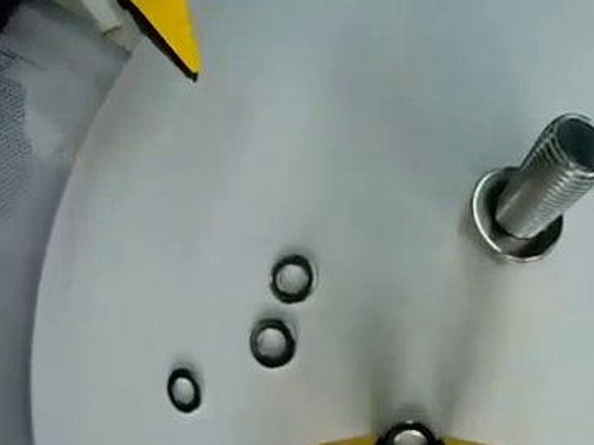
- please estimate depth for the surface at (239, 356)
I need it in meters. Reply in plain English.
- In camera coordinates, the surface at (239, 356) has a depth of 0.13 meters.
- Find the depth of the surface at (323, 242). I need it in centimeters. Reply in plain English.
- Measured from the camera, the surface at (323, 242) is 14 centimeters away.
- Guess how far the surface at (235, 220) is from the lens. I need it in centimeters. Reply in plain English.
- The surface at (235, 220) has a depth from the camera of 15 centimeters.
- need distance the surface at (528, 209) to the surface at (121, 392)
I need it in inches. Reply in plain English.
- The direct distance between the surface at (528, 209) and the surface at (121, 392) works out to 7 inches.
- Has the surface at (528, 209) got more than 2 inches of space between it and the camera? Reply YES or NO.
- YES.
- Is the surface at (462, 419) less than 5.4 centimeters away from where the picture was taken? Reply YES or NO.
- NO.
